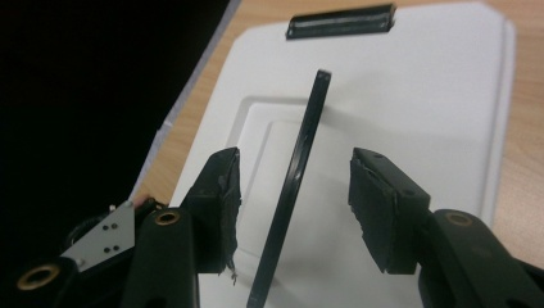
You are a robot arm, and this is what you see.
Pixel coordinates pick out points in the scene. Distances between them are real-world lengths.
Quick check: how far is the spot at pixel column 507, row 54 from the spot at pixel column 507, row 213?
About 14.5cm, straight-line.

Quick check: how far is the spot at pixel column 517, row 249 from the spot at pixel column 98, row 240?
About 33.9cm, straight-line.

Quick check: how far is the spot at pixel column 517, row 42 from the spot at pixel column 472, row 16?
About 17.0cm, straight-line.

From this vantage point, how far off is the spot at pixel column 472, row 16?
Depth: 13.6cm.

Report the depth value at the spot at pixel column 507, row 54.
That's 13.2cm.

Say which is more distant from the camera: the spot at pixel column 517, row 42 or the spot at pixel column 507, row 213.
The spot at pixel column 517, row 42 is the more distant one.

